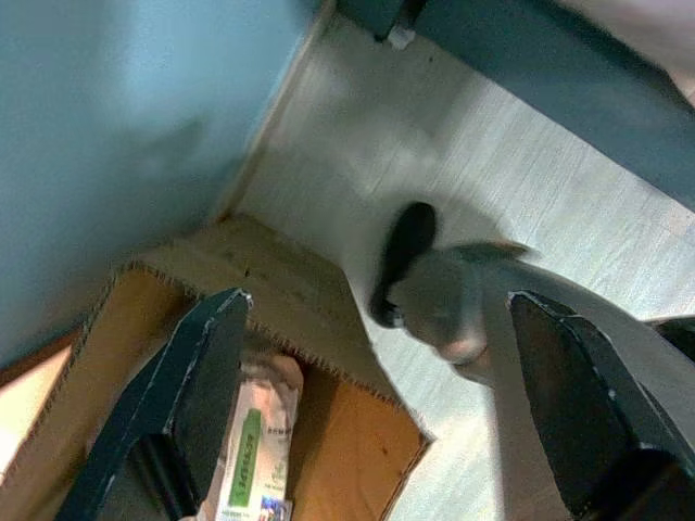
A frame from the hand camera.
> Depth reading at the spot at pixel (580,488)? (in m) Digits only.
0.077
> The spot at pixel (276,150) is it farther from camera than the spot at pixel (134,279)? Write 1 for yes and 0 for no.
1
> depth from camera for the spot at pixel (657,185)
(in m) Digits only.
0.636
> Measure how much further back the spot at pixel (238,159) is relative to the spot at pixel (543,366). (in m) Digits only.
0.494
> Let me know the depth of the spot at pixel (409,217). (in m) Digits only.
0.649
